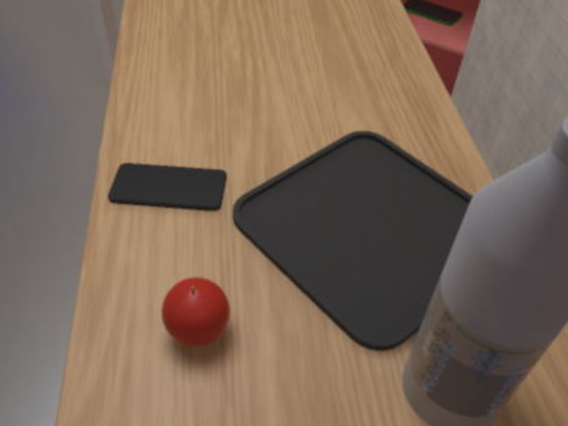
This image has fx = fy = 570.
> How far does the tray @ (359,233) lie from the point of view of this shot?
26.5 inches
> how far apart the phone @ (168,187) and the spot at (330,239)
8.2 inches
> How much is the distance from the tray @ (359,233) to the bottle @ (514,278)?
12.4 inches
